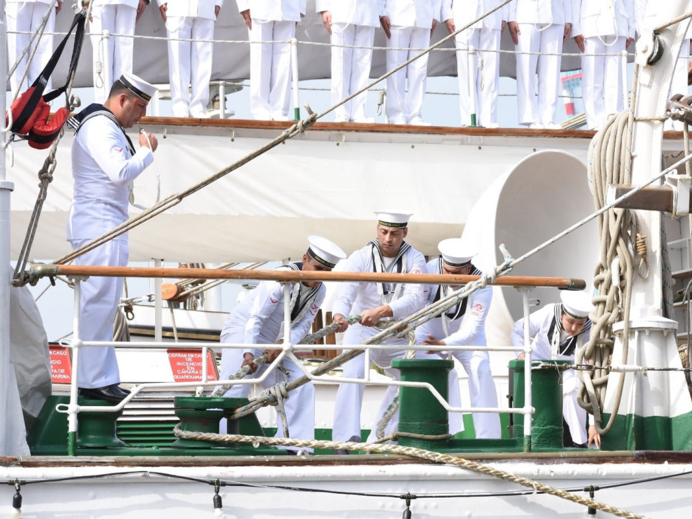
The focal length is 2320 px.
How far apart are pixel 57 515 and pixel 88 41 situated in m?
14.1

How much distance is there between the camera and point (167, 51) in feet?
76.4

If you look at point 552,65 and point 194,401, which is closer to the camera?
point 194,401

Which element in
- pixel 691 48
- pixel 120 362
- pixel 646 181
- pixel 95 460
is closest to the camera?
pixel 95 460

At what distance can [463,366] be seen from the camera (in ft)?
48.8

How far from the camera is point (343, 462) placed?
348 inches

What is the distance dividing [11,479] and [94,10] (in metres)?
11.3

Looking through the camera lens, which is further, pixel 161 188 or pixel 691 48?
pixel 691 48

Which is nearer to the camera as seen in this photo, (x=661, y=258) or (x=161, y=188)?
(x=661, y=258)

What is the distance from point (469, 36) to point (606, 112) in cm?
188

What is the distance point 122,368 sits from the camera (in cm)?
1601

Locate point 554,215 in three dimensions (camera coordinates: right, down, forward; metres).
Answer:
(1.75, -0.37, 19.38)

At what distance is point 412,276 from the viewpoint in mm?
9280

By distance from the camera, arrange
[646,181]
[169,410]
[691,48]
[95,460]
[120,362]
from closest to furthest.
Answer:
1. [95,460]
2. [646,181]
3. [169,410]
4. [120,362]
5. [691,48]

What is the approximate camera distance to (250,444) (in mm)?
9815

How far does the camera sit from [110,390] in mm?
10195

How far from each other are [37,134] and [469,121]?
11555 mm

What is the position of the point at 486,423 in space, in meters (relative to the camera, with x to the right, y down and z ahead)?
(0.80, 0.94, 13.24)

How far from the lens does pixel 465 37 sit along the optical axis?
20.9 metres

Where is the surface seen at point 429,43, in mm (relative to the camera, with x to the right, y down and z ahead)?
(753, -1961, 20995)

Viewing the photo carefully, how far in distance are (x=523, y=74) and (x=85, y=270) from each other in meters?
13.0

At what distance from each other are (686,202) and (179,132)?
31.8 ft

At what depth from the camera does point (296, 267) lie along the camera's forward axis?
13.2 metres
